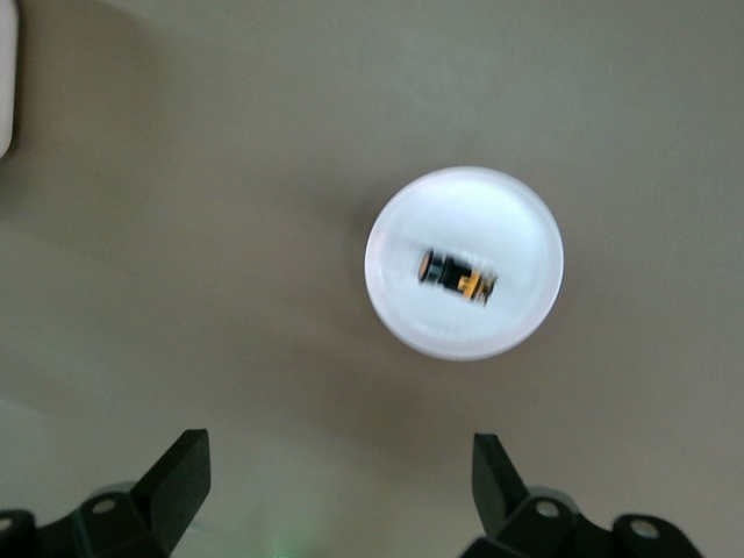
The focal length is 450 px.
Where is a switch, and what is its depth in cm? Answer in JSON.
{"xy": [458, 276], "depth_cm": 41.0}
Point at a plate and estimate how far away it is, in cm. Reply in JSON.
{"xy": [465, 198], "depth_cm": 41.9}
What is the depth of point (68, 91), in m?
0.451
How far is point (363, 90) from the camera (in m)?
0.411
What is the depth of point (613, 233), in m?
0.415
